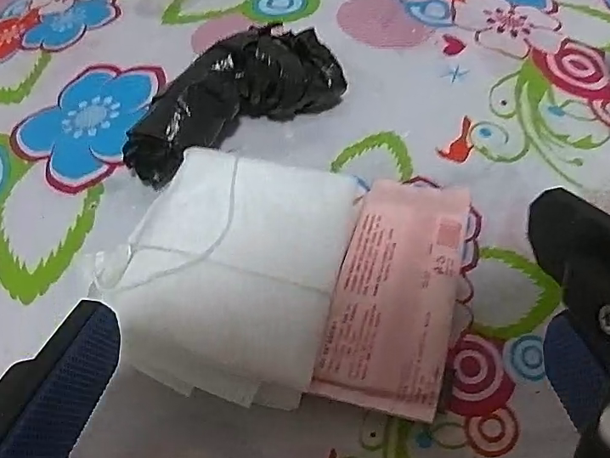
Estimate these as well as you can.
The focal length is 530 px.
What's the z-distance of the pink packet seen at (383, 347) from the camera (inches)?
about 5.9 inches

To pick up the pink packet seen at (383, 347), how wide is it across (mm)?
about 39 millimetres

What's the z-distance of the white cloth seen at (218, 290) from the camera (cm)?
about 14.7 centimetres

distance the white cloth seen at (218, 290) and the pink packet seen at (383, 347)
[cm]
about 5.2 centimetres

